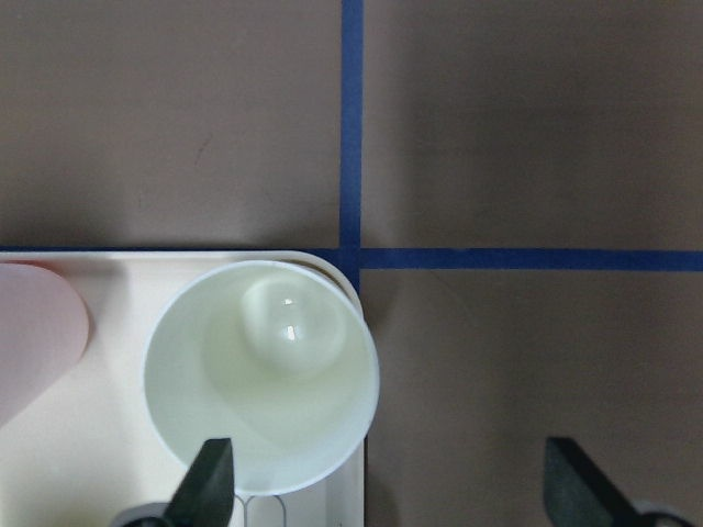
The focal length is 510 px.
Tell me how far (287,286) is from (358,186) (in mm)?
57

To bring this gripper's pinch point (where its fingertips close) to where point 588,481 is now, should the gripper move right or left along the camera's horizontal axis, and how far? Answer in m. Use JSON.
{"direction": "right", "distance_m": 0.043}

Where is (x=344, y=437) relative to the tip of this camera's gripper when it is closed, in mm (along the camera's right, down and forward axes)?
(-16, 2, 17)

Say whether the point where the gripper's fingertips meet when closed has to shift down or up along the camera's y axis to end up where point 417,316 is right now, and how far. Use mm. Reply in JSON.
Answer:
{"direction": "up", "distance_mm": 33}

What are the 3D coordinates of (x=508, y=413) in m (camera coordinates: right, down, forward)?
(0.075, 0.072, 0.249)

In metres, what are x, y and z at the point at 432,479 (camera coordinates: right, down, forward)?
(0.039, 0.106, 0.253)

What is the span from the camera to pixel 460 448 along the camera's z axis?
251 millimetres

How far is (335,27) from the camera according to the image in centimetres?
22.9

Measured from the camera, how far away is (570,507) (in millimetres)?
128

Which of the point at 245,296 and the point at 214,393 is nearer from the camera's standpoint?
the point at 214,393

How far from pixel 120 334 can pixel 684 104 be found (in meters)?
0.284

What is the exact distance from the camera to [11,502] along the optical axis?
25.2 cm

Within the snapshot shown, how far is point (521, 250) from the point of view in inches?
9.45

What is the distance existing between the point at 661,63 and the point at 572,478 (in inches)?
7.79

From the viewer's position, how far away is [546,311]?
24.3 centimetres

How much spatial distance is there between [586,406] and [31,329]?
24.5 cm

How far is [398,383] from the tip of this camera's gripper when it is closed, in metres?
0.088

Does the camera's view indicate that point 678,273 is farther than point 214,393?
Yes

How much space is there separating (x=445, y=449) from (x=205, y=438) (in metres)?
0.124

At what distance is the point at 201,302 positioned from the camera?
191mm

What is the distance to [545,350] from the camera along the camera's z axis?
245mm

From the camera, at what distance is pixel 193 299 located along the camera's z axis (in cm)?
17.8

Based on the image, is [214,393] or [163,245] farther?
[163,245]

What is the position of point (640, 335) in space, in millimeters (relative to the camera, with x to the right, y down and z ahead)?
(138, 34, 244)

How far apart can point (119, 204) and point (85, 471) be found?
133mm
